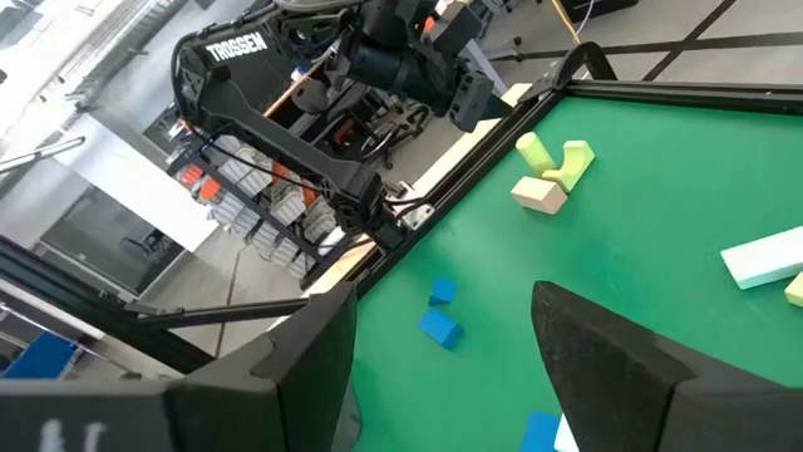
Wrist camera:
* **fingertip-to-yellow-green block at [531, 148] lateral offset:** right: 15 cm
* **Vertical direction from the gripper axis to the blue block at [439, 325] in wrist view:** down
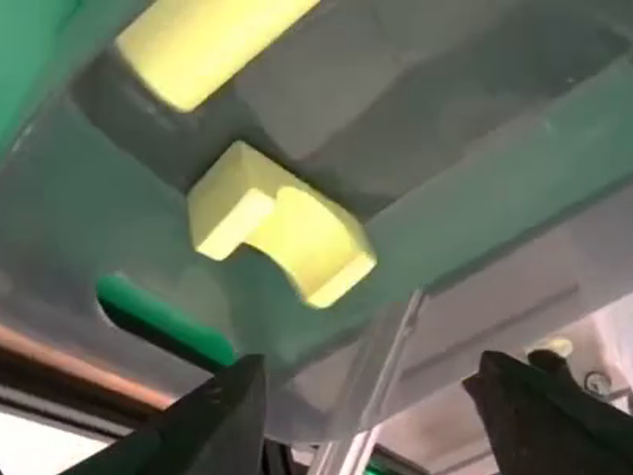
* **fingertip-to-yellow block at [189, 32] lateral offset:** left: 4 cm
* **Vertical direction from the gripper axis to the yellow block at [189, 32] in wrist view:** up
